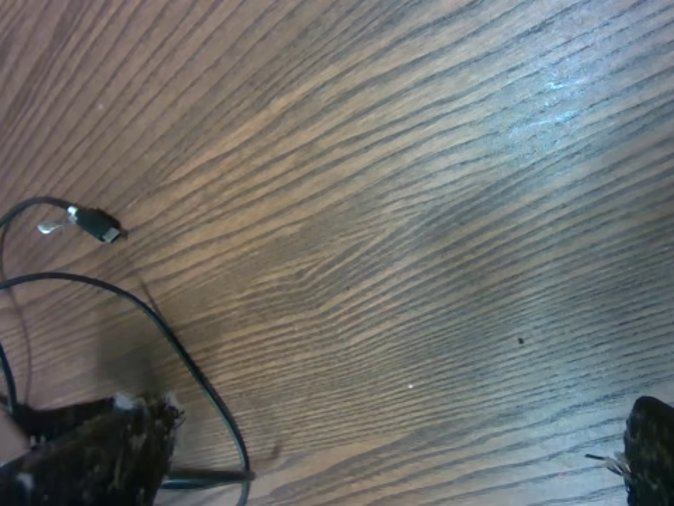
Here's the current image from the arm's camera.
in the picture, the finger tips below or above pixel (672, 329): below
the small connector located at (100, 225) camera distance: 262 millimetres
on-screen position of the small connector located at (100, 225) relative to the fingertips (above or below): above
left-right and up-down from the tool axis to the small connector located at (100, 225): 179 millimetres to the left and 24 millimetres down
